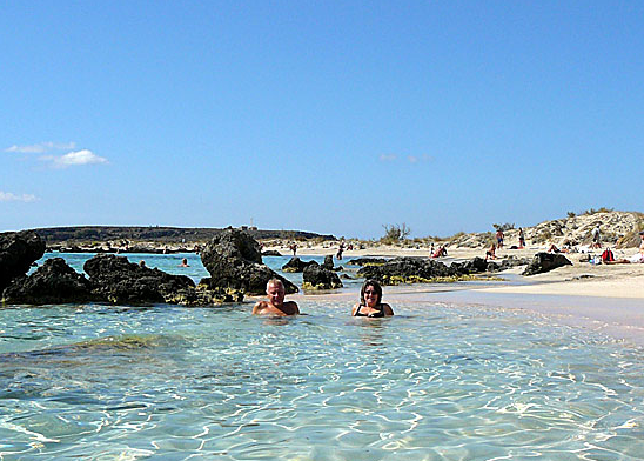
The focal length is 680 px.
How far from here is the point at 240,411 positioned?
626 centimetres

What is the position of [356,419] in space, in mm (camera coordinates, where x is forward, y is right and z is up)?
(5869, 303, -1650)

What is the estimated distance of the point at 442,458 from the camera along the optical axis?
15.5 ft

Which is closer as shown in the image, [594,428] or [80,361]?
[594,428]

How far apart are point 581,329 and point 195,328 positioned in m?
6.96

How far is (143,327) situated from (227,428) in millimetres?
7975

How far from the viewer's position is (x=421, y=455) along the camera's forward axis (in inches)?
189

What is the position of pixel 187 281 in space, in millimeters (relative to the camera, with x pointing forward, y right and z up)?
(18939, -3706, -1427)

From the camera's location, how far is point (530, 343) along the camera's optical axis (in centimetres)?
1001

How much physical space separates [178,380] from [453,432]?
364 centimetres

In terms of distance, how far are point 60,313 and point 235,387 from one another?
9.39m

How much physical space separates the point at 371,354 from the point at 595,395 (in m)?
3.50

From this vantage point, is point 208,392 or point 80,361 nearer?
point 208,392

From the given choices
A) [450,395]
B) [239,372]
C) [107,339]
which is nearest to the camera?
[450,395]

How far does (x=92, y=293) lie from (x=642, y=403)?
14.8 meters

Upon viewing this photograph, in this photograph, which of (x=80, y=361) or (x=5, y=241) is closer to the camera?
(x=80, y=361)

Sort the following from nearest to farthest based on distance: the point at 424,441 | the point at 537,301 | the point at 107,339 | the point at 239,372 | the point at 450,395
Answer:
the point at 424,441 < the point at 450,395 < the point at 239,372 < the point at 107,339 < the point at 537,301

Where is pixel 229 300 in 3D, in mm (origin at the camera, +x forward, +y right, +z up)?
(18125, -2440, -1869)

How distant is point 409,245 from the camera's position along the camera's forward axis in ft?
239

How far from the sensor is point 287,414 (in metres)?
6.08

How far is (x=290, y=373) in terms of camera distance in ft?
26.7

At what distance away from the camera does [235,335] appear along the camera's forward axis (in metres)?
11.7

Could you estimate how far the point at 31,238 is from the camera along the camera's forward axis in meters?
19.9
